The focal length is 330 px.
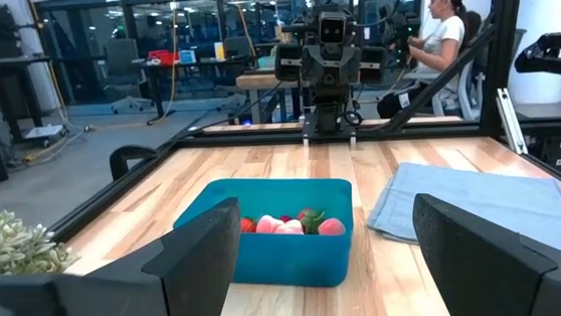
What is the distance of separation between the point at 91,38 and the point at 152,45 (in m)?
0.847

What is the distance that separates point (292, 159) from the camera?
2.214 ft

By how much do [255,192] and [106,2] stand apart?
4915 millimetres

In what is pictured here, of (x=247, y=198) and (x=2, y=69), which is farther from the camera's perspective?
(x=2, y=69)

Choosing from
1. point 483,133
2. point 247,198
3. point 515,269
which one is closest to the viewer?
point 515,269

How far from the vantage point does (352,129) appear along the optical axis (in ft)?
2.474

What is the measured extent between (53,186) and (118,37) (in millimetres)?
2521

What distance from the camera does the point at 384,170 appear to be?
59.0cm

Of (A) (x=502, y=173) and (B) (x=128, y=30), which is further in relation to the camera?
(B) (x=128, y=30)

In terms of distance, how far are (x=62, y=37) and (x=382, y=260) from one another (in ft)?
17.598

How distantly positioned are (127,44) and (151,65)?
556 millimetres

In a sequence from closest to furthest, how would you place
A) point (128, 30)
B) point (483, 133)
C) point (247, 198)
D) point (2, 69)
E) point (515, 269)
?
point (515, 269)
point (247, 198)
point (483, 133)
point (2, 69)
point (128, 30)

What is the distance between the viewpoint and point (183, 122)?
419.4 cm

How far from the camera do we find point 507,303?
64mm

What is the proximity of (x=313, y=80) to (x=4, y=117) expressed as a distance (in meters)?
4.137

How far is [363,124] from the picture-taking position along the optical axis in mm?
813

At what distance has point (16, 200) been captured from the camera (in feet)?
8.317

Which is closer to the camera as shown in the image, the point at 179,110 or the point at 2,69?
the point at 2,69

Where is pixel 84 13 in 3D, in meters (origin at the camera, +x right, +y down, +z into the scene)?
(-2.569, -1.900, 4.331)

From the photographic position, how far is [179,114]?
4451 millimetres

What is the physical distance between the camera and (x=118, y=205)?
21.24 inches

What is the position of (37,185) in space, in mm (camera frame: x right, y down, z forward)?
(-2014, 229, 2774)

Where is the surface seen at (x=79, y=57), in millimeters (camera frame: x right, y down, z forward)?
(-2728, -1365, 4500)
